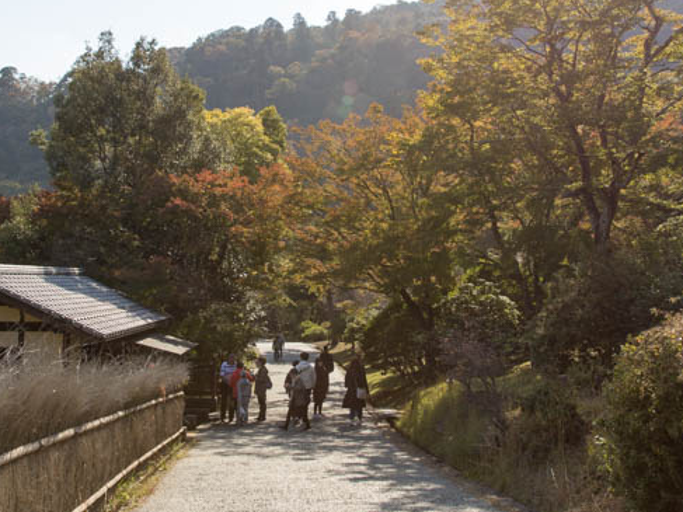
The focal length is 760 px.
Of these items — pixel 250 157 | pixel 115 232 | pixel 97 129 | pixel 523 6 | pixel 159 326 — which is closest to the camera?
pixel 523 6

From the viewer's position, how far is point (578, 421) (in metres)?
10.6

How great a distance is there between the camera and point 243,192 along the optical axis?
2346cm

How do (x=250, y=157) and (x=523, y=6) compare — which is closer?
(x=523, y=6)

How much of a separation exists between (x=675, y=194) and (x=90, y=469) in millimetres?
15067

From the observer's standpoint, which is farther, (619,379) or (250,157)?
(250,157)

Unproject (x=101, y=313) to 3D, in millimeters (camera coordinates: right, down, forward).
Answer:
(-4615, 1101, 14567)

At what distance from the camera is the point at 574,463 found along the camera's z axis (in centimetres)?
986

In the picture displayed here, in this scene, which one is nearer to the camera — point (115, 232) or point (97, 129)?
point (115, 232)

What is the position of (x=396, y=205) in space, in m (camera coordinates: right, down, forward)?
(1.59, -1.49, 22.38)

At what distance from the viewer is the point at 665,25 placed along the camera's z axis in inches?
630

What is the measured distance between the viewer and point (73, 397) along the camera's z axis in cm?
772

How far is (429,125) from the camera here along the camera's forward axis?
18.2 meters

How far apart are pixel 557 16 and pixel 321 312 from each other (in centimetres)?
4095

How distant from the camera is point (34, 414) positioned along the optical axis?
660 centimetres

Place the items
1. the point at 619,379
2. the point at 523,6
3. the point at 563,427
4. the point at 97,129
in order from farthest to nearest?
the point at 97,129 > the point at 523,6 > the point at 563,427 > the point at 619,379

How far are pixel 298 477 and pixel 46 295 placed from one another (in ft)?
20.0

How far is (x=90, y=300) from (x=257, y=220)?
851 centimetres

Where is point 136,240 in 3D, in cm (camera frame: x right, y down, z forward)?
(-684, -52, 2523)

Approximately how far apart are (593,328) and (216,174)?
15778 millimetres

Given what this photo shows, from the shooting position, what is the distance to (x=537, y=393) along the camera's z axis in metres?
11.3

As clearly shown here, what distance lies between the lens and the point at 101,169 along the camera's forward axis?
1169 inches

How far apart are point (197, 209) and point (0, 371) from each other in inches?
667
